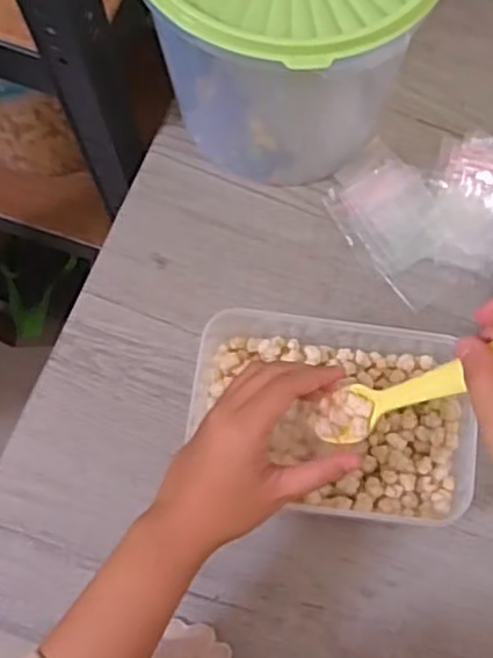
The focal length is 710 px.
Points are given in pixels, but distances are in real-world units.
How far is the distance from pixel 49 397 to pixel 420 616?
31.7 cm

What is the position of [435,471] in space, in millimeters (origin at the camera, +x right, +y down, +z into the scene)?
(128, 97, 472)

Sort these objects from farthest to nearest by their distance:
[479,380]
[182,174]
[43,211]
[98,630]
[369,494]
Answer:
1. [43,211]
2. [182,174]
3. [369,494]
4. [98,630]
5. [479,380]

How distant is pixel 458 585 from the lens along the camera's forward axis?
499 millimetres

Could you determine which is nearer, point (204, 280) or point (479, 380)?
point (479, 380)

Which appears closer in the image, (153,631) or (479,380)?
(479,380)

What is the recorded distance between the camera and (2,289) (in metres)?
1.30

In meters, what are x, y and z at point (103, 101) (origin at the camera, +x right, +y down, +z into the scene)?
(-0.110, -0.176, 0.579)

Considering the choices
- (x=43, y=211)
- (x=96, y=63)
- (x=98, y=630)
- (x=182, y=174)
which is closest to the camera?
(x=98, y=630)

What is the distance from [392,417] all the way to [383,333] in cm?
6.3

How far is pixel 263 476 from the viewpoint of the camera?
0.39m

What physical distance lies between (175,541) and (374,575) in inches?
7.11

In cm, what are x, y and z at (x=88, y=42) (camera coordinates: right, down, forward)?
(-11.0, -20.1, 52.7)

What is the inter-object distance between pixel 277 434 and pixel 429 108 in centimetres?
32.5

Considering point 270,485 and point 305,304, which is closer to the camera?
point 270,485

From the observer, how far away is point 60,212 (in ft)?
3.02

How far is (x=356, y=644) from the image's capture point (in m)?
0.48

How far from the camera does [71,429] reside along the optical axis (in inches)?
21.23

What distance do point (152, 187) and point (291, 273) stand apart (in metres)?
0.14

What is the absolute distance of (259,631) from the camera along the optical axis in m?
0.49

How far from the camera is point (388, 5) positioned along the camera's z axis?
0.43 m

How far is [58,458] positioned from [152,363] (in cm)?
9.7

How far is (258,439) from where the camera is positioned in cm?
38.5
